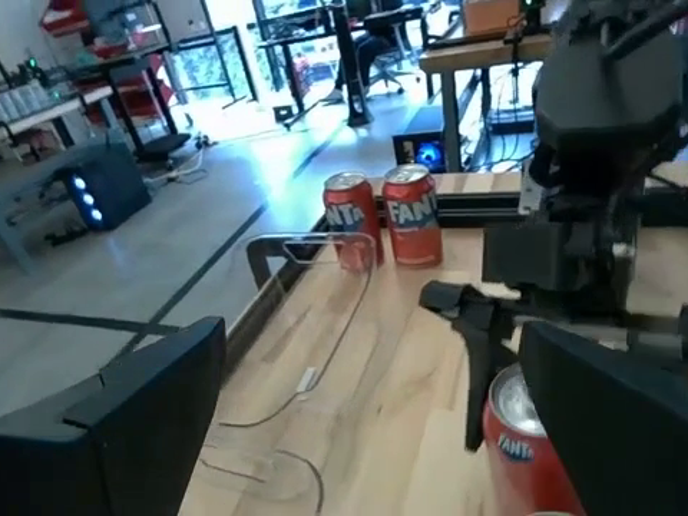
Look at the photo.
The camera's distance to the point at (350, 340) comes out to 520 mm.
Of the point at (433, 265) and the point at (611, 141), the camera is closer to the point at (611, 141).
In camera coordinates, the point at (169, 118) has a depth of 4228 mm.
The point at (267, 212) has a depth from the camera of 2930 mm.
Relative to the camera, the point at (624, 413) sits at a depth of 75 mm.
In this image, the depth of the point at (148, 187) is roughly 3805 mm.
